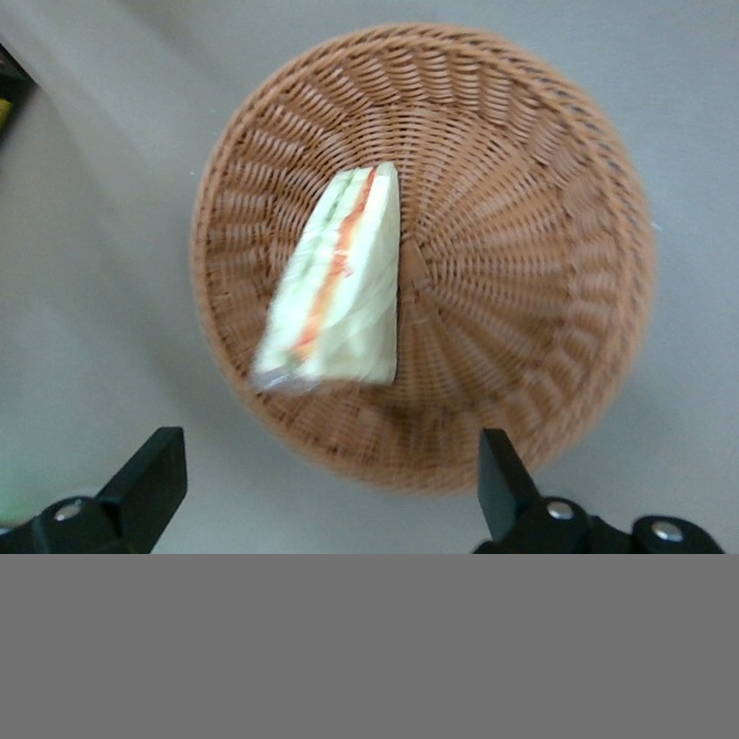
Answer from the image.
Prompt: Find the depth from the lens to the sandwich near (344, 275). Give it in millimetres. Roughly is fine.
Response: Around 268 millimetres

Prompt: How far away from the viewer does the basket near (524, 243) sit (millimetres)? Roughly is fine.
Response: Around 323 millimetres

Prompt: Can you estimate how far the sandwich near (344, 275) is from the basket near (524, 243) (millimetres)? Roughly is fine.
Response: Around 128 millimetres

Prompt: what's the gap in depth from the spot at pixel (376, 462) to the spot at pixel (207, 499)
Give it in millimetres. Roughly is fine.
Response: Around 110 millimetres

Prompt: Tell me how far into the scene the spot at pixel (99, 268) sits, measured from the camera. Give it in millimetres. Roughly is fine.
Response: Around 452 millimetres

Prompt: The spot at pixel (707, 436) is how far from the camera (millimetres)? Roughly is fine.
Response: Around 318 millimetres

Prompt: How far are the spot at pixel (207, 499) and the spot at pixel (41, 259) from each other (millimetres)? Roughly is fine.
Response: Around 274 millimetres

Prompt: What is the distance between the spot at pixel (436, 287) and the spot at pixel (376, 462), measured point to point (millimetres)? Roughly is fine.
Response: Around 127 millimetres

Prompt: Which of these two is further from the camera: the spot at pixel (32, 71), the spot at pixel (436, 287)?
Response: The spot at pixel (32, 71)

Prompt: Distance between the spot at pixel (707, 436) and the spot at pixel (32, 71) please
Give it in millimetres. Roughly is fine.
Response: Around 606 millimetres

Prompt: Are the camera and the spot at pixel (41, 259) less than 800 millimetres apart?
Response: Yes

